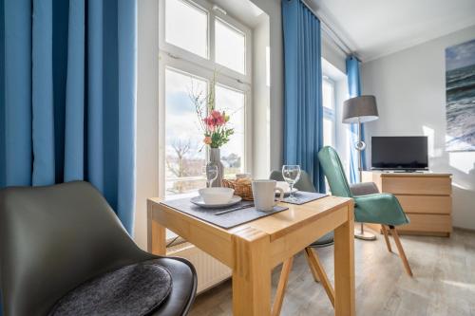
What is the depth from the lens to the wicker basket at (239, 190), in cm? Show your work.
Edges: (222, 184), (251, 184)
True span across the line of sight ≈ 14.4 cm
Apparent span = 251 - 222 = 29 px
Focal length ≈ 210 px
Distance from the camera = focal length · true span / apparent span = 210 · 14.4 / 29 = 104.3 cm
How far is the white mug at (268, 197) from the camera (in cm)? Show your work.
Edges: (252, 193), (284, 193)
True span across the line of sight ≈ 12.4 cm
Apparent span = 284 - 252 = 32 px
Distance from the camera = focal length · true span / apparent span = 210 · 12.4 / 32 = 81.4 cm
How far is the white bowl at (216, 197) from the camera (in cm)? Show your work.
Edges: (199, 194), (233, 194)
True span across the line of sight ≈ 14.8 cm
Apparent span = 233 - 199 = 34 px
Distance from the camera = focal length · true span / apparent span = 210 · 14.8 / 34 = 91.4 cm
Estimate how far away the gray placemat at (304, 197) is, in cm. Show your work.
Edges: (284, 197), (324, 197)
True span across the line of sight ≈ 19.8 cm
Apparent span = 324 - 284 = 40 px
Distance from the camera = focal length · true span / apparent span = 210 · 19.8 / 40 = 104.0 cm
